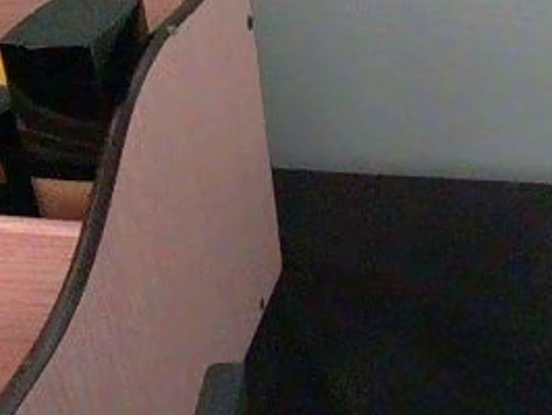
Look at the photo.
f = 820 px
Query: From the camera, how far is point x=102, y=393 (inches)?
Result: About 8.3 inches.
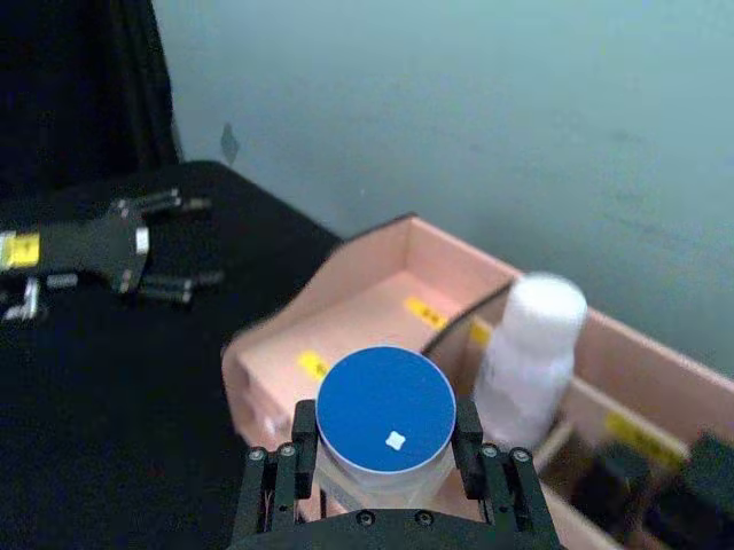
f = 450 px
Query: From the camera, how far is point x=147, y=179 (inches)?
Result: About 29.7 inches.
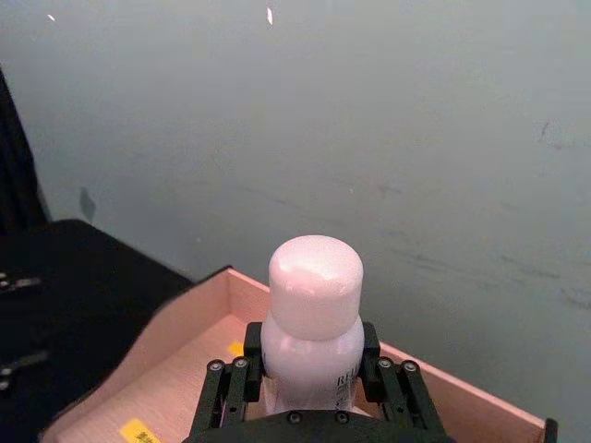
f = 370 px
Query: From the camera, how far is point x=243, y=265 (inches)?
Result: About 19.4 inches.
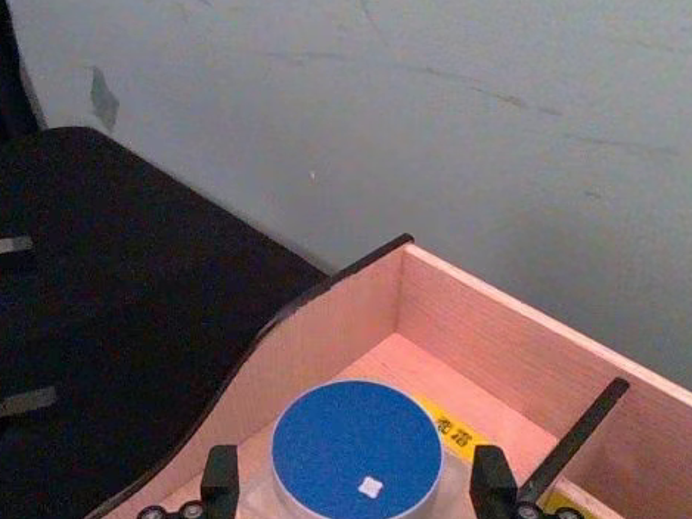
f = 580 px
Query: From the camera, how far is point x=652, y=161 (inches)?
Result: About 10.5 inches.
